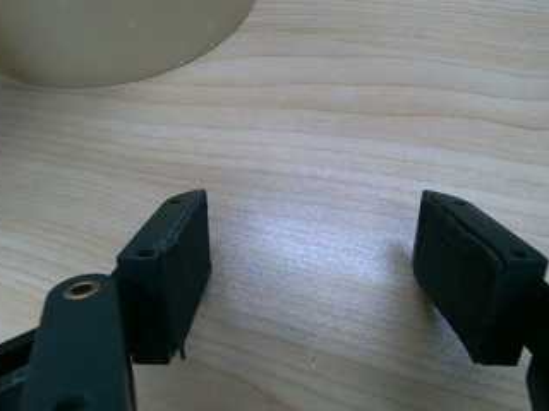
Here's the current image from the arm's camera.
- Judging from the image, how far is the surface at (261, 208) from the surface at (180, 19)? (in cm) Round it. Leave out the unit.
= 7
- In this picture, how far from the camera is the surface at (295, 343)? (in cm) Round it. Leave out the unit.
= 10
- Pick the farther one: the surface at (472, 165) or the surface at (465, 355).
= surface at (472, 165)
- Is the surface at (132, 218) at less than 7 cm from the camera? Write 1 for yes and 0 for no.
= 0
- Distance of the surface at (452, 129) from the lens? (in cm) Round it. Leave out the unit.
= 13
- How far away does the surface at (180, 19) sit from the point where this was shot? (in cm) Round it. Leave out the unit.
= 13
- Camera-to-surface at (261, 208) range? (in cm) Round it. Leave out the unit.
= 12
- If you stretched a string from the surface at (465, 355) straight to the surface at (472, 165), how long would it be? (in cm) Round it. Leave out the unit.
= 6
